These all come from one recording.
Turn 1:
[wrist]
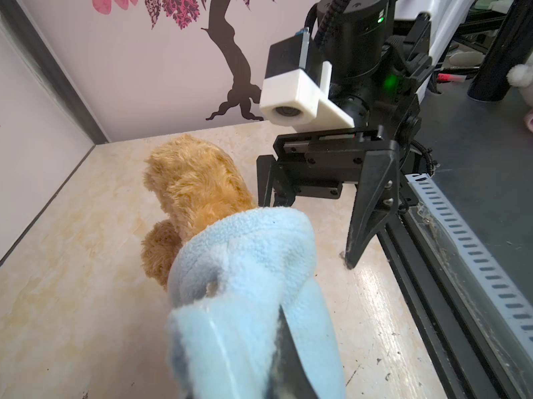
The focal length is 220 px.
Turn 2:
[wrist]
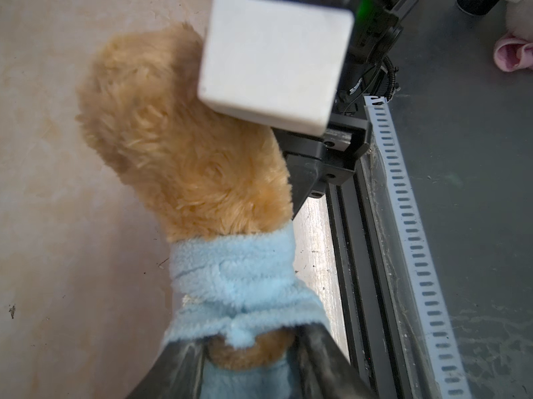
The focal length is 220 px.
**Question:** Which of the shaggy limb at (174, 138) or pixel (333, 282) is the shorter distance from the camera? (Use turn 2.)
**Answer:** The shaggy limb at (174, 138)

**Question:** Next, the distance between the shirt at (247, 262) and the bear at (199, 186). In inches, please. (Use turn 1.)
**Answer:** 2.7 inches

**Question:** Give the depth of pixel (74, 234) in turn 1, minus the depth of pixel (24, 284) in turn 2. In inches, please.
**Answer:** 6.8 inches

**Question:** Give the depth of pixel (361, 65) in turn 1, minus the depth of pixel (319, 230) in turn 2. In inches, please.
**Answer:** -4.1 inches

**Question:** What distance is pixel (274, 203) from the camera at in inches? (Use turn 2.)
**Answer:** 3.4 inches

